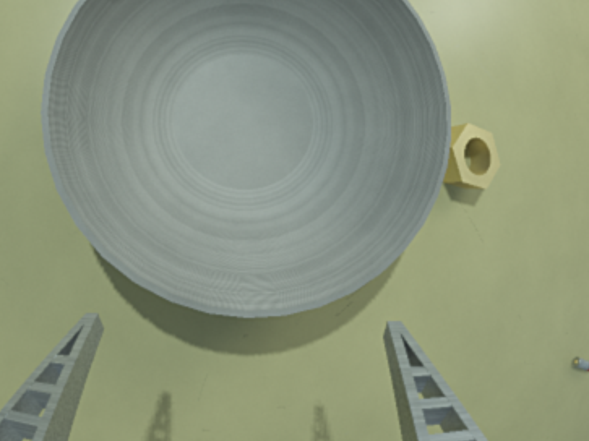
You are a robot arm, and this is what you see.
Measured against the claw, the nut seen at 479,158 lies right.
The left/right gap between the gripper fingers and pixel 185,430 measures 50 millimetres left.
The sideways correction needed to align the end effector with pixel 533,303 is 221 millimetres right.
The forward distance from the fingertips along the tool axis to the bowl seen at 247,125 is 134 millimetres.
